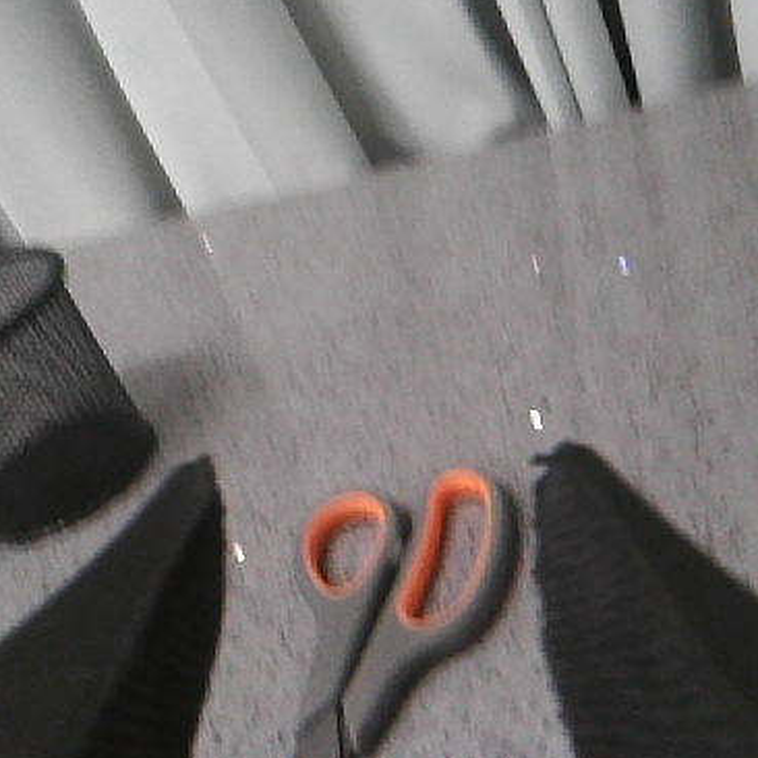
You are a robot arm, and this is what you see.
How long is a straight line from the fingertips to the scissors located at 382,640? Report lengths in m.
around 0.207 m
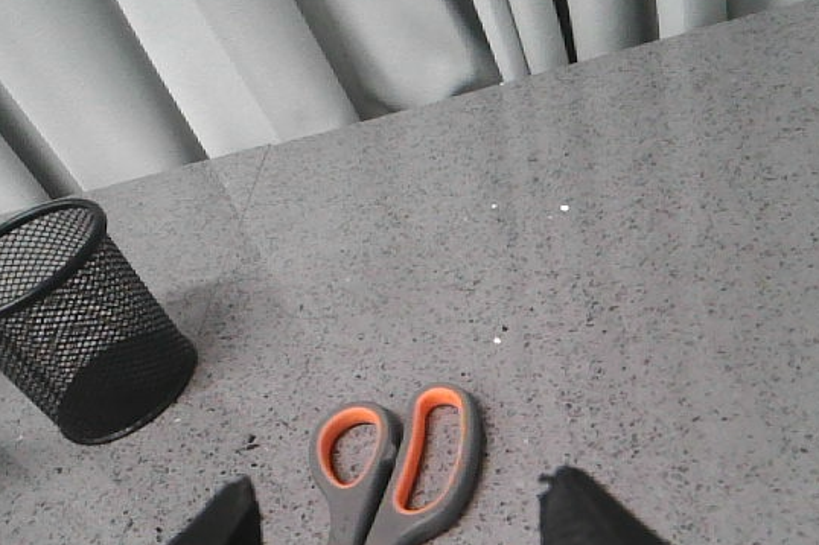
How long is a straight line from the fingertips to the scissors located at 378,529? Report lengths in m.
around 0.177 m
